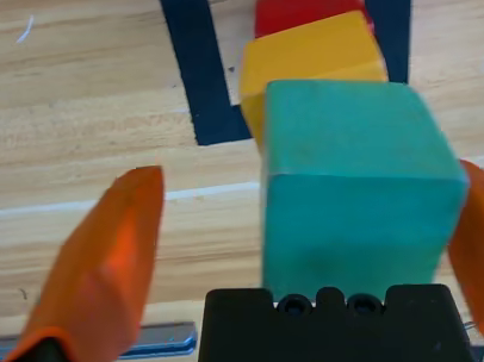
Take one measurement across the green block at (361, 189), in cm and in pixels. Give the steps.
Actual size ≈ 4.2 cm
Edges: (262, 189), (466, 189)
Apparent size = 466 - 262 = 204 px
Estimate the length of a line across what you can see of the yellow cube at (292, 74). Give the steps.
Actual size ≈ 4.4 cm
Edges: (240, 102), (371, 33)
Apparent size = √((371 - 240)² + (102 - 33)²) = 148 px
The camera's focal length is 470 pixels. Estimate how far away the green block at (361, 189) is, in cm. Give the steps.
Depth = focal length · actual size / apparent size = 470 · 4.2 / 204 = 9.7 cm
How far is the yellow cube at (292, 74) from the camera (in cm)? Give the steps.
Depth = focal length · actual size / apparent size = 470 · 4.4 / 148 = 14.0 cm
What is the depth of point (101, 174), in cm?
24.2
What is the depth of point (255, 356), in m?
0.069
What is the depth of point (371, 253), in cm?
10.8
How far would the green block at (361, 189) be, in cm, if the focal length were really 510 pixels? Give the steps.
Depth = focal length · actual size / apparent size = 510 · 4.2 / 204 = 10.5 cm
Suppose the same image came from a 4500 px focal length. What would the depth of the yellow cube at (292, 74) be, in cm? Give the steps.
Depth = focal length · actual size / apparent size = 4500 · 4.4 / 148 = 133.8 cm
